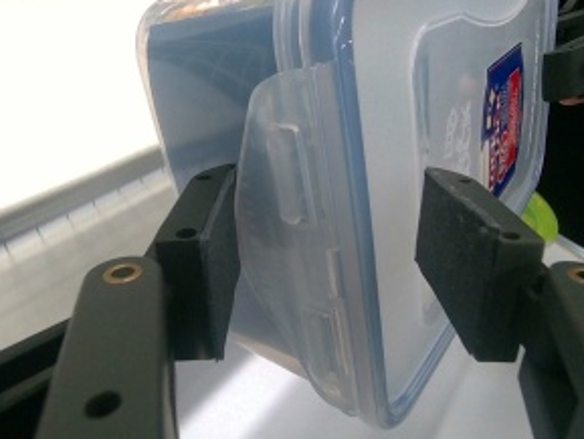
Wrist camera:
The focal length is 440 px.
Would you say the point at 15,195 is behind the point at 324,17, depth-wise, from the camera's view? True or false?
True.
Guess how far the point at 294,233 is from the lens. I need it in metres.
0.118
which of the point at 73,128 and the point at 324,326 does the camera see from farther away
point at 73,128
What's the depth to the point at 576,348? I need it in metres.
0.060
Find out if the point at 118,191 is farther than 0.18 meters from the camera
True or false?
True.
